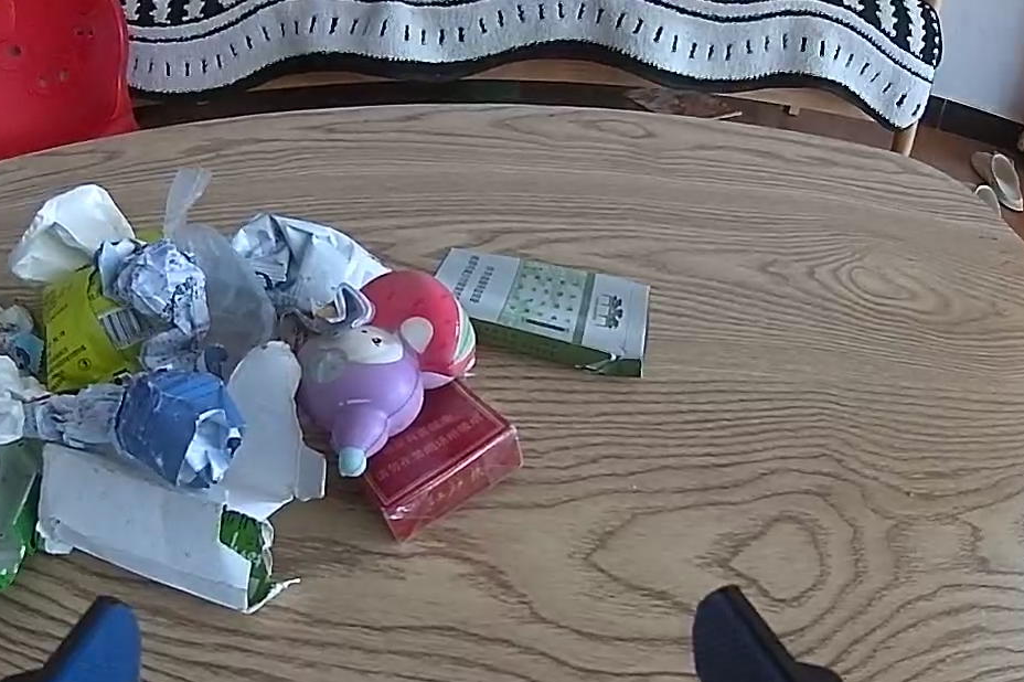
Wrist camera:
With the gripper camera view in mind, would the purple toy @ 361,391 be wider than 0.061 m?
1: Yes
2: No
2
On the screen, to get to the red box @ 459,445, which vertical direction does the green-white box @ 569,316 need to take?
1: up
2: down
2
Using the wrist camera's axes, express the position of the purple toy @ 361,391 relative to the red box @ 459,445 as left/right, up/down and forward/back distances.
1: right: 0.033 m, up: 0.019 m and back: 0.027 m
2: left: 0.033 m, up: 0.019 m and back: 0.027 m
2
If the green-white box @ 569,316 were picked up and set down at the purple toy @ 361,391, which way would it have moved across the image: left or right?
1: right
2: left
2
